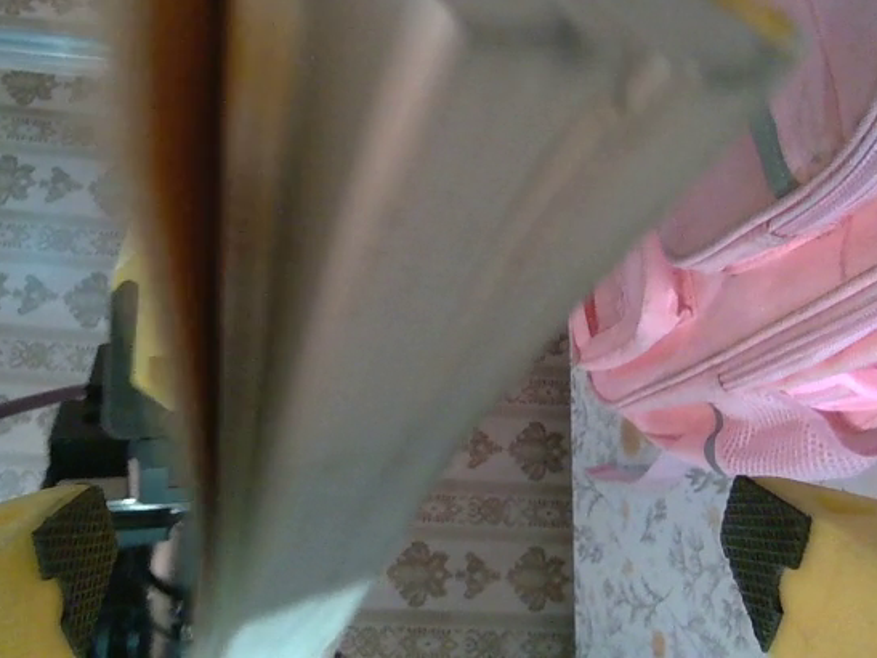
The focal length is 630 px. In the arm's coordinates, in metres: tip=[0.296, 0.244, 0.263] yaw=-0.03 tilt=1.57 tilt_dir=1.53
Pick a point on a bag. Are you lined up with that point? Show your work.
Bag: at (791, 209)
Where the gripper would land if lowered straight down: right of the picture
Offset right in the picture: about 0.019 m (measured in the arm's xy plane; from this camera angle, the point appears left of the landing spot)
Offset up in the picture: about 0.126 m
Picture right, in the arm's axes = (cos(yaw), sin(yaw)) = (cos(-0.03), sin(-0.03)) = (1.000, -0.030)
Picture up, in the arm's axes = (-sin(yaw), cos(yaw)) = (0.030, 1.000)
Move = offset right * picture right + offset up * picture up = 0.019 * (1.000, -0.030) + 0.126 * (0.030, 1.000) = (0.023, 0.125) m
New position = tip + move = (0.296, 0.244) + (0.023, 0.125) = (0.319, 0.369) m
Length of the move = sqrt(0.023^2 + 0.125^2) = 0.127 m
Lined up (within 0.02 m)? 0.127 >= 0.02, so no
